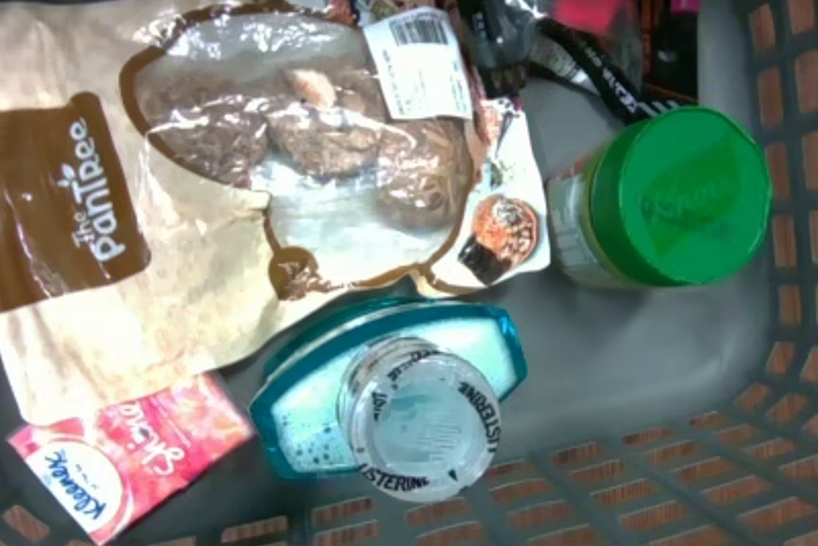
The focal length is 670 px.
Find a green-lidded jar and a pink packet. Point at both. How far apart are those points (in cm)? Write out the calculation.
Green-lidded jar: pixel (665, 195), depth ≈ 24.2 cm
Pink packet: pixel (125, 452), depth ≈ 25.0 cm
Offset across the image ≈ 22.3 cm
Depth offset = 25.0 - 24.2 = 0.8 cm
Total distance = √(offset across the image² + depth offset²) = √(22.3² + 0.8²) = 22.3 cm
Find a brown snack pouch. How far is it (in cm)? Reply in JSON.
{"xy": [105, 187], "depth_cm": 23.8}
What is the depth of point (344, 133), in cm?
26.1
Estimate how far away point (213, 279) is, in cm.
25.0
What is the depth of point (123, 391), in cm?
24.6
